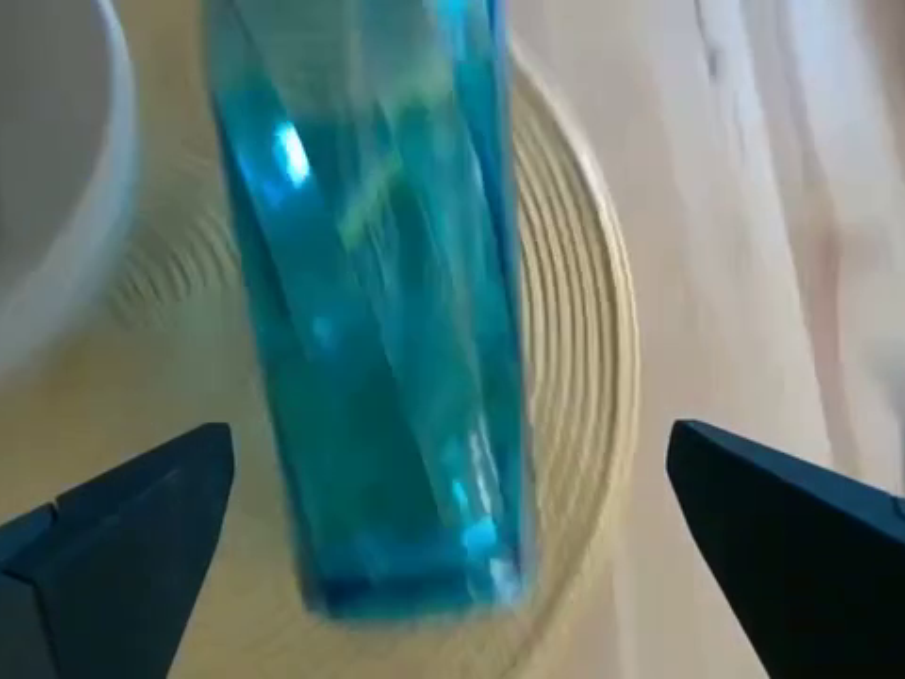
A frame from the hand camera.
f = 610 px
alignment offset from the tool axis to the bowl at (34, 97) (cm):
left 14, then up 6
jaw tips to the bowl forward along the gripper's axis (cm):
13
